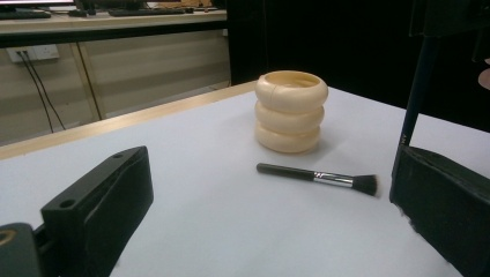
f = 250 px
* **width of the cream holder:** 9.6 centimetres
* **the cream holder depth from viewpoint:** 32.9 centimetres
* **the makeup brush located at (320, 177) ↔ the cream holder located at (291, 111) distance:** 9.2 centimetres
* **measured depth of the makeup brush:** 31.1 centimetres
